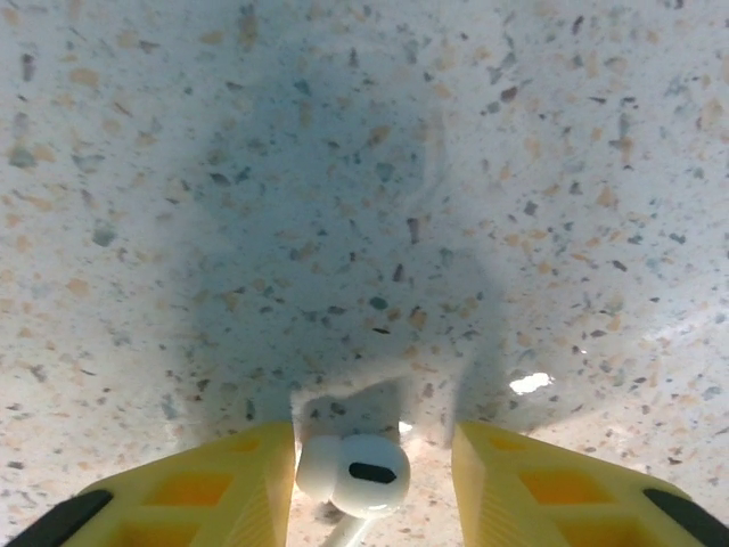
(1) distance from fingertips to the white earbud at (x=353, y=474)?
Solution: 1 centimeter
